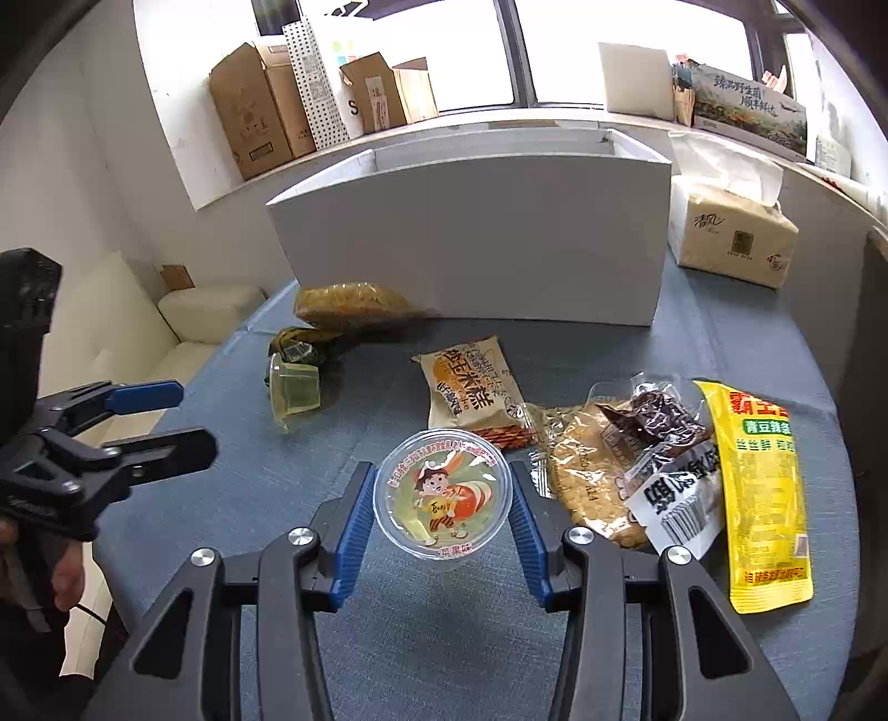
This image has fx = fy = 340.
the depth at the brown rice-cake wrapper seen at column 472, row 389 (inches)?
Close to 7.2in.
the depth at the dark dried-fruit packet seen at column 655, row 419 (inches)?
Close to 5.1in.
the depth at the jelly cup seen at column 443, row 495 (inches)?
Close to 4.2in.
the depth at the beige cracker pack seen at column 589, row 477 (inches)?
Close to 5.3in.
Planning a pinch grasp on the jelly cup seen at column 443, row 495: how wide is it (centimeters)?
Around 4.6cm across.
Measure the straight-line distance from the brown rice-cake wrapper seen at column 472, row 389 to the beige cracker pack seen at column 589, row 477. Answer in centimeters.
Somewhere around 7.7cm.
